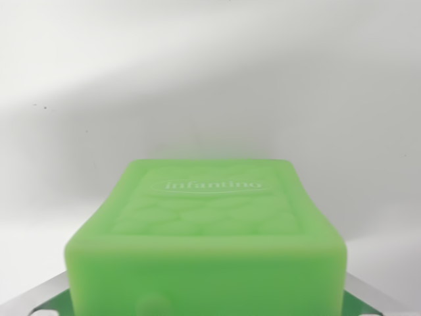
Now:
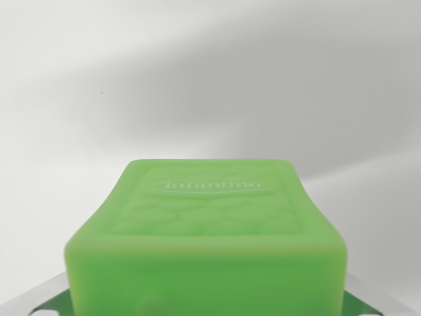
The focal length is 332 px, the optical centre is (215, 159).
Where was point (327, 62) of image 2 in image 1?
[382, 63]
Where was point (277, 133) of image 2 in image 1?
[304, 167]
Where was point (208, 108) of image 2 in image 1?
[204, 130]
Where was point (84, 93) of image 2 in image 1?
[20, 108]
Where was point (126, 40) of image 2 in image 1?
[79, 29]
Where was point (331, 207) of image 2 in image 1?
[378, 270]
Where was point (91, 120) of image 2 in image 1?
[32, 147]
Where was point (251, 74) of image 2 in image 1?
[268, 81]
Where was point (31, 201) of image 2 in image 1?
out of view
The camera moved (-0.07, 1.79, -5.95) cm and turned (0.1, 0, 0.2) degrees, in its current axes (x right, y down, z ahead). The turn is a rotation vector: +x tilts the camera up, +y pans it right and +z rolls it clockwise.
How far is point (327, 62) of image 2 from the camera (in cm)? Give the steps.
Match in image 1: (382, 63)
Lens distortion: small
Corrected for the turn = (382, 63) rotated by (-0.1, 0, -0.2) degrees = (382, 63)
Disparity in x = 382 − 327 = 55 px
Pixels from centre = 382 − 215 = 167 px
Depth = (focal length × move right − pixels from centre × move ahead) ÷ disparity = (332 × (-0.07) − 167 × (-5.95)) ÷ 55 = (-23.24 − (-993.65)) ÷ 55 = 970.41 ÷ 55 = 17.6 cm
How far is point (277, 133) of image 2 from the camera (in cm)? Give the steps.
Match in image 1: (304, 167)
Lens distortion: small
Corrected for the turn = (304, 167) rotated by (-0.1, 0, -0.2) degrees = (304, 167)
Disparity in y = 167 − 133 = 34 px
Pixels from centre = 167 − 159 = 8 px
Depth = (focal length × move down − pixels from centre × move ahead) ÷ disparity = (332 × 1.79 − 8 × (-5.95)) ÷ 34 = (594.28 − (-47.6)) ÷ 34 = 641.88 ÷ 34 = 18.9 cm
